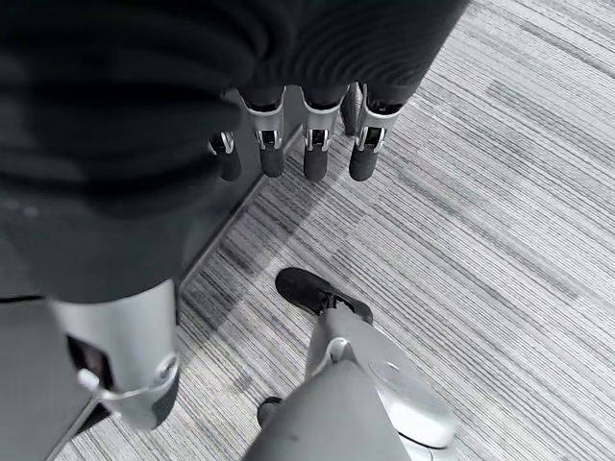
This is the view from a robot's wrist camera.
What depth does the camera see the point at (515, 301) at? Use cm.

51.5 cm from the camera.

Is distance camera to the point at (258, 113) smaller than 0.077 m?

No

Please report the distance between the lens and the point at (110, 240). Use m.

0.087 m from the camera.

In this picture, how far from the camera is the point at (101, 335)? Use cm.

The point at (101, 335) sits about 11.4 cm away.

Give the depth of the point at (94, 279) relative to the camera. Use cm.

I'd say 9.6 cm.

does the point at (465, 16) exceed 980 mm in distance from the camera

No

